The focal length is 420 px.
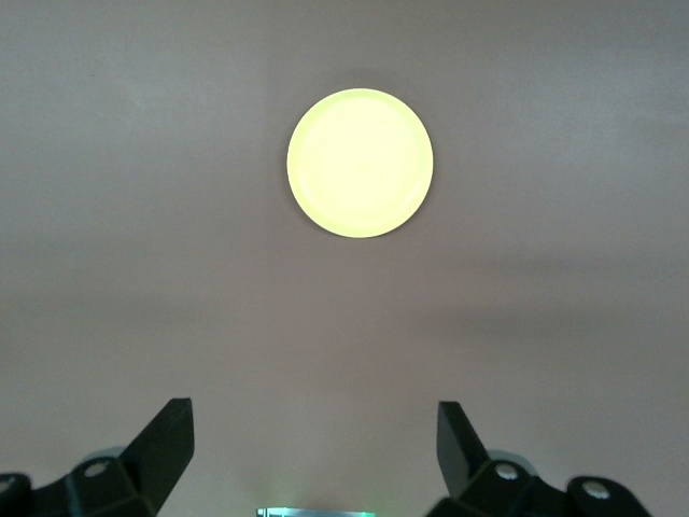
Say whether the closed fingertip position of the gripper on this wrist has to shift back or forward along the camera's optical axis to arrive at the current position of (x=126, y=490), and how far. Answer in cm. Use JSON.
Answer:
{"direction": "back", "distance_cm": 6.2}

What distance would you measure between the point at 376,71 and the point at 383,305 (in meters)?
0.306

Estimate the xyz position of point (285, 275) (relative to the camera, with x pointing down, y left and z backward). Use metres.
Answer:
(0.021, 0.085, -0.578)

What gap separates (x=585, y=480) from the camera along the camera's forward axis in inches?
3.88

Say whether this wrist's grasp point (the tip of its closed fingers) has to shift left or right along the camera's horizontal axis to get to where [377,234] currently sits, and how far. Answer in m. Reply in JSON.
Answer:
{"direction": "right", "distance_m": 0.050}

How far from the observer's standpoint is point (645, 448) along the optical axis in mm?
630

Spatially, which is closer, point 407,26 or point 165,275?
point 407,26

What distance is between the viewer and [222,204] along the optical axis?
1.829 ft

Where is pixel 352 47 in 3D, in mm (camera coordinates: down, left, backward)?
(-261, -7, -510)

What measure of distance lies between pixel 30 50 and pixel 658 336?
0.920 m

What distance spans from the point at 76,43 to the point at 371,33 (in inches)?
14.45

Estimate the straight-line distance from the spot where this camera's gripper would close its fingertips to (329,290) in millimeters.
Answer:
419

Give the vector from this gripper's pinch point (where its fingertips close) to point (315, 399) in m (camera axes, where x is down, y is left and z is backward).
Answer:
(0.148, 0.036, -0.458)

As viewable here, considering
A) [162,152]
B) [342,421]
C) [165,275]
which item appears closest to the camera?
[162,152]

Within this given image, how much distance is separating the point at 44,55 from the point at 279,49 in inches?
11.64

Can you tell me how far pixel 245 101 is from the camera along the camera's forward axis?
20.73 inches

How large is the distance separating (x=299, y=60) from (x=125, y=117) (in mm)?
237

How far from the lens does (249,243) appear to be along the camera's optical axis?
0.569m

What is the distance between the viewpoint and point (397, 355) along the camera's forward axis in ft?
1.979

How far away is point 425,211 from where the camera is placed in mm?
555

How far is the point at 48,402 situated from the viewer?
2.073 feet

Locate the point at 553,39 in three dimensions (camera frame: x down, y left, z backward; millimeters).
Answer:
(-269, -252, -503)

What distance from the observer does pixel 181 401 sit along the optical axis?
0.154m

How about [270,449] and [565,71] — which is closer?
[565,71]

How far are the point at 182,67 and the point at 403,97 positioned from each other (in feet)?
0.917

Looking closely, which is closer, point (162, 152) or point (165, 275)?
point (162, 152)

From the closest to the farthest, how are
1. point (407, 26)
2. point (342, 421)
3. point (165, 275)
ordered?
point (407, 26)
point (165, 275)
point (342, 421)
